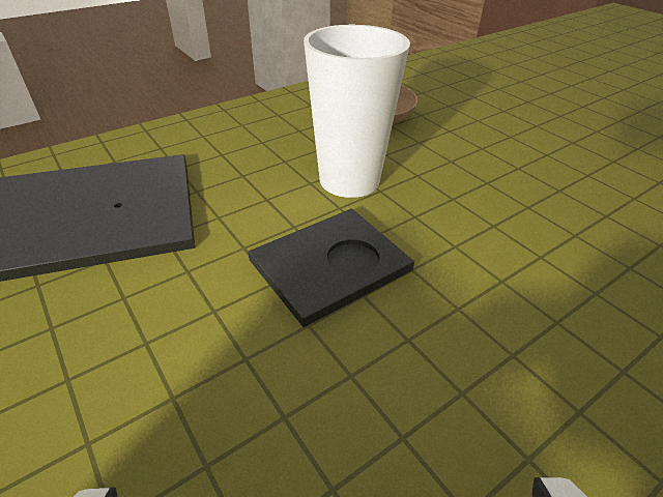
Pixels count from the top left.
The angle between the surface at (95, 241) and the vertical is 90 deg.
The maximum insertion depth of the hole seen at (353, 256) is 0.4 cm.
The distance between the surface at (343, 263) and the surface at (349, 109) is 9.9 cm.
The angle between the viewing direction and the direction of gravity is 48 deg.
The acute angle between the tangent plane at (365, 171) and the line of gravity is 6 deg.
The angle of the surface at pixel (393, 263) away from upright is 90 deg.
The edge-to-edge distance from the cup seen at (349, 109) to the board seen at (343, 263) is 2.3 cm.
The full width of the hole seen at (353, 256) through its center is 3.3 cm.
